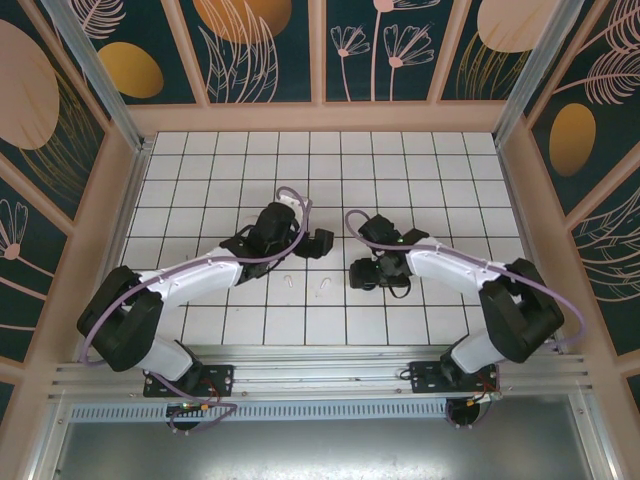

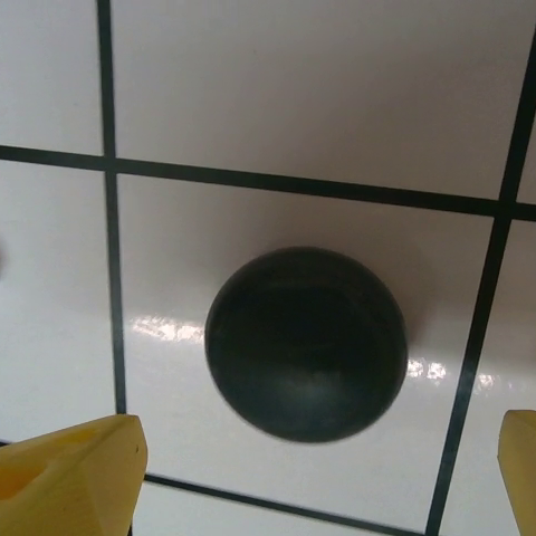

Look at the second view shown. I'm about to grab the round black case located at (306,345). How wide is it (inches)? 1.9 inches.
